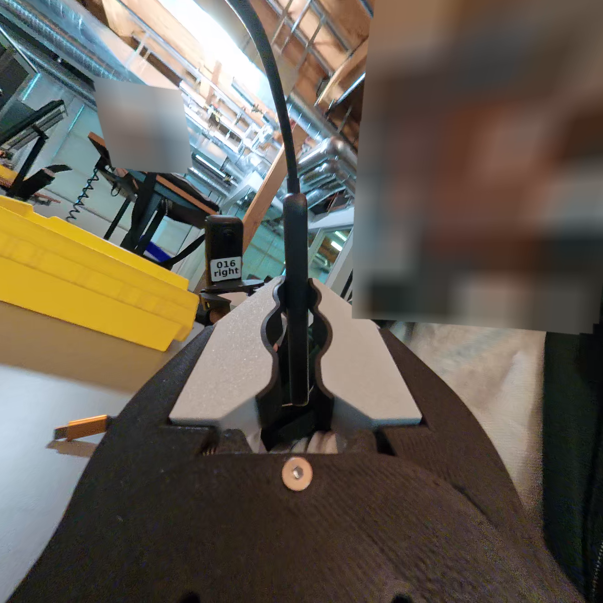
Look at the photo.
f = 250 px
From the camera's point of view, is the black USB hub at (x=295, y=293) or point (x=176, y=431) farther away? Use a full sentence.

Out of point (x=176, y=431) and the black USB hub at (x=295, y=293), the one further from the camera is the black USB hub at (x=295, y=293).

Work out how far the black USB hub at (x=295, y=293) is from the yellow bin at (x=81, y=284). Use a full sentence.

The segment joining the black USB hub at (x=295, y=293) and the yellow bin at (x=81, y=284) has a length of 13.3 in.

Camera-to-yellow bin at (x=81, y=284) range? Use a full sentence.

Looking through the camera, the yellow bin at (x=81, y=284) is about 12.6 in away.

